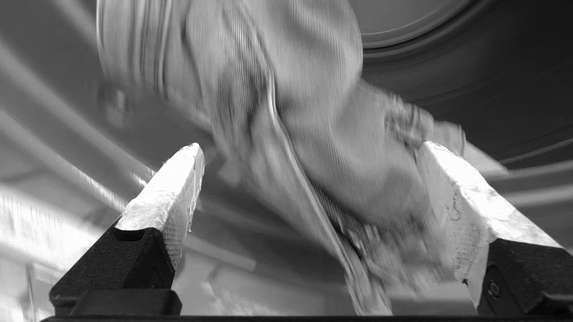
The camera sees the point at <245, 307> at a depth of 23.1 cm.
